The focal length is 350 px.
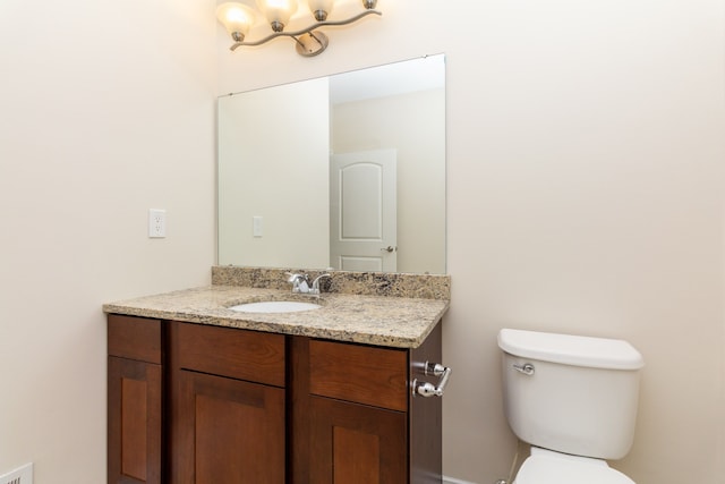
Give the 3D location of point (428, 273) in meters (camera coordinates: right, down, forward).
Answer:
(0.27, 0.13, 1.42)

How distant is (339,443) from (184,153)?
53.8 inches

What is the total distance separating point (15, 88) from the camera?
1.05 meters

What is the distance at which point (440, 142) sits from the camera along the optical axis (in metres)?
1.41

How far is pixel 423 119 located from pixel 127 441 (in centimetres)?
162

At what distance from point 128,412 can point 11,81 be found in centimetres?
111

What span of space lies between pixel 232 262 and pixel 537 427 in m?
1.45

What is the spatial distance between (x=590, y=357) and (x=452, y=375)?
1.68ft

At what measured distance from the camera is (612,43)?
1193 millimetres

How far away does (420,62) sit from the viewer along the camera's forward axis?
1.42 metres

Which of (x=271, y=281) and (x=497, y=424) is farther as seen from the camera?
(x=271, y=281)

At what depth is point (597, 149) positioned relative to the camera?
3.98ft

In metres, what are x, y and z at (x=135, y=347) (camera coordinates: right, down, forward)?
(-0.79, 0.37, 1.23)

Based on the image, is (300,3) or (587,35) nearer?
(587,35)

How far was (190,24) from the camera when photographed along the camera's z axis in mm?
1636

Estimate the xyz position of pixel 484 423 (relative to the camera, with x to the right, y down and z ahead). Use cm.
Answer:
(47, 70, 137)

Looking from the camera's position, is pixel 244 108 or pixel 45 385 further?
pixel 244 108

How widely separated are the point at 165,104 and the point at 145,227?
0.53m

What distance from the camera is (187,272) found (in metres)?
1.63

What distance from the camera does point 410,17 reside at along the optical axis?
145 cm

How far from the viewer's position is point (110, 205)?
130 cm
